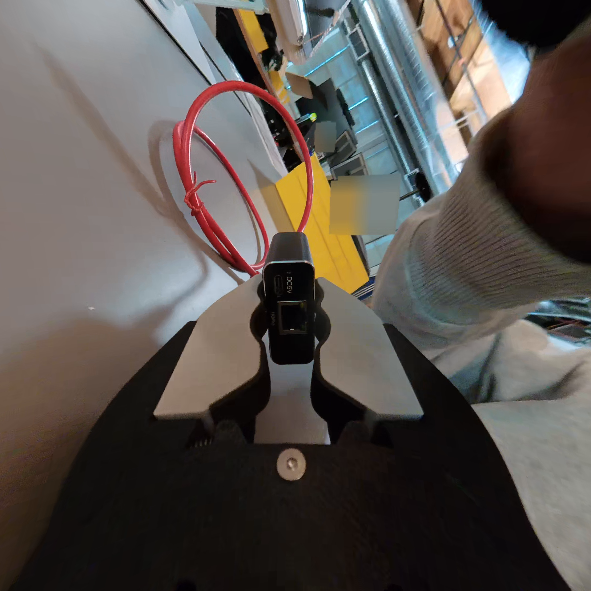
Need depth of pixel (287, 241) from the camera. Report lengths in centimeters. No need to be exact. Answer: 12
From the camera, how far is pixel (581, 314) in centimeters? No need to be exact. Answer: 260
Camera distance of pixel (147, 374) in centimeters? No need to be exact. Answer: 7
